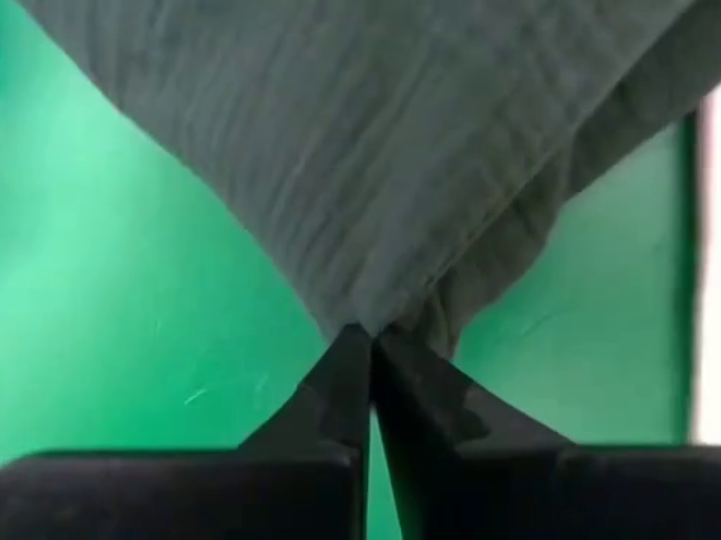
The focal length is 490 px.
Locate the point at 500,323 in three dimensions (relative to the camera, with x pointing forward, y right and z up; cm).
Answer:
(16.1, 4.5, -1.7)

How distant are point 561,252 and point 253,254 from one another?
0.10 m

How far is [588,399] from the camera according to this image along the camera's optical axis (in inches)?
6.32

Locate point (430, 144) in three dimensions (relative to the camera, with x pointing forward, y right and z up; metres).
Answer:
(0.131, 0.018, 0.033)

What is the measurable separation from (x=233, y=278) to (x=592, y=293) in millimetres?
122

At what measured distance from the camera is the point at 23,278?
7.99 inches

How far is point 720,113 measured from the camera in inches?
5.64

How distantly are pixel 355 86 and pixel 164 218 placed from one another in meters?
0.09

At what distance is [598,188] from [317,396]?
12.0 cm

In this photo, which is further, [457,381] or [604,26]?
[604,26]

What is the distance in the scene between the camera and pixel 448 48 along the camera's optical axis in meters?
0.13

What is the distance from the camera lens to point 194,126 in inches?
6.14

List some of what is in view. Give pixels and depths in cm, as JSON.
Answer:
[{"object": "cloth", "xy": [407, 135], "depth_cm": 13.5}]

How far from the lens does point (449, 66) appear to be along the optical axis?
0.13 metres

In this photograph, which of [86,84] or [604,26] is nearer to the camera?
[604,26]

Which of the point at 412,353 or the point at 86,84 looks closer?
the point at 412,353

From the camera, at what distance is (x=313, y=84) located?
143 mm

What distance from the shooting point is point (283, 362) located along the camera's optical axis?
180 millimetres
